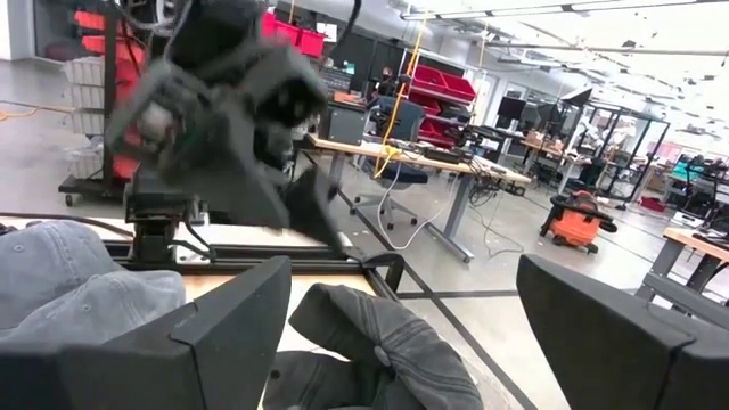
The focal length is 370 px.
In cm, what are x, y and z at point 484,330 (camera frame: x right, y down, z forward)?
(68.4, 71.8, 209.8)

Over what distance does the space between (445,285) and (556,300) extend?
250.3 centimetres

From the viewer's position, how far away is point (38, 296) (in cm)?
38.2

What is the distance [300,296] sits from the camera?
0.59m

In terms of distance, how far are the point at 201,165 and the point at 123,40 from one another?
7.658 feet

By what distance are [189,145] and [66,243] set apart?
348 millimetres

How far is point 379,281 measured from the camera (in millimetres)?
667

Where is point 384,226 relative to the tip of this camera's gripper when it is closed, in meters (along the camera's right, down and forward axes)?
(0.147, 0.149, 3.046)

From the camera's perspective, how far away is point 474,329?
6.844 feet

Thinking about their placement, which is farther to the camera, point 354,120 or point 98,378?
point 354,120

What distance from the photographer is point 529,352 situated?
2006 millimetres

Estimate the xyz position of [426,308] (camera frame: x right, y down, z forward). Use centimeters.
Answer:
(36.1, 60.6, 217.6)

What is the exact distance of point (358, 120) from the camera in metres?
2.25

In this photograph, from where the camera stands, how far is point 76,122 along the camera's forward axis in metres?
2.19

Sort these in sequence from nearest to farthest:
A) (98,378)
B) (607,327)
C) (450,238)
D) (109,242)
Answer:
(98,378) → (607,327) → (109,242) → (450,238)

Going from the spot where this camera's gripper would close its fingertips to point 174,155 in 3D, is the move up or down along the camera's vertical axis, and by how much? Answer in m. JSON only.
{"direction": "up", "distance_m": 0.047}

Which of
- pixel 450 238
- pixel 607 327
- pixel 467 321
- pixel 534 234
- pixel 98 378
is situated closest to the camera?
pixel 98 378

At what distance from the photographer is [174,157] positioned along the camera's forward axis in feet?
0.67

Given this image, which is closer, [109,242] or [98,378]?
[98,378]

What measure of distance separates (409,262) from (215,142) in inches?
99.26

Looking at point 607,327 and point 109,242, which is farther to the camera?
point 109,242

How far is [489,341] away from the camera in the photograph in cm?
202.0

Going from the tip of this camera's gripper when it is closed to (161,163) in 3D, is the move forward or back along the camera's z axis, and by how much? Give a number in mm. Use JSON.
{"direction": "forward", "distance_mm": 98}

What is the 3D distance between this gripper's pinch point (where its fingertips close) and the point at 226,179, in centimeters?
13.8

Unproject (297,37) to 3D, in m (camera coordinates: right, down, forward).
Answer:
(-0.357, -0.886, 1.897)

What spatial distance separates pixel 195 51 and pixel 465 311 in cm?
223.7

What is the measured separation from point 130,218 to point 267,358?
0.54 meters
